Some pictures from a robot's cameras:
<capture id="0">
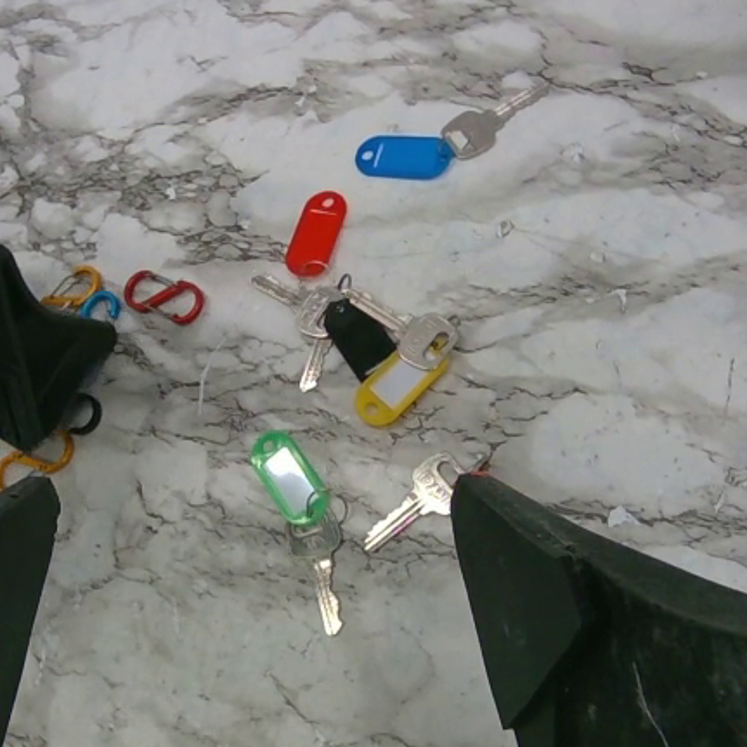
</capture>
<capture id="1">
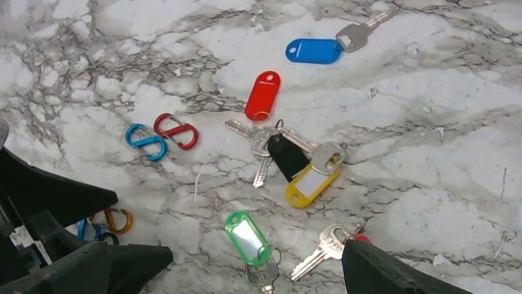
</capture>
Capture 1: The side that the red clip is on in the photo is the left.
